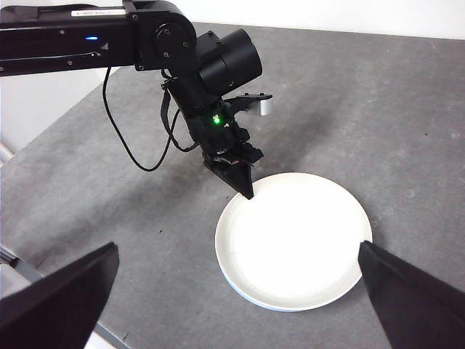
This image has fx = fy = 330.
- L/R of the white plate located at x=288, y=243 w.r.t. gripper: Right
- jaw tips to the white plate located at x=288, y=243 forward along the gripper's pointing direction: 11.6 inches
